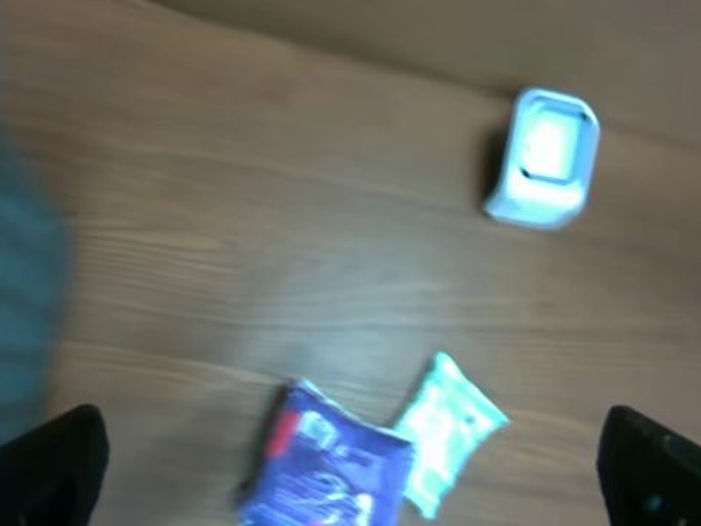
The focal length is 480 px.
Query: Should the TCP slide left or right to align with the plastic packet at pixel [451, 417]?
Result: Right.
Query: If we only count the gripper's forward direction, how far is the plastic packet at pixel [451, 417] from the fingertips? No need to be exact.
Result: About 28 cm.
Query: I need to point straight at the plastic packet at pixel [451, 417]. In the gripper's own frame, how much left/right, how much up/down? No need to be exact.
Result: Right 10 cm, then down 26 cm.
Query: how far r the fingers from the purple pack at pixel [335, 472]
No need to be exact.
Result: About 32 cm.
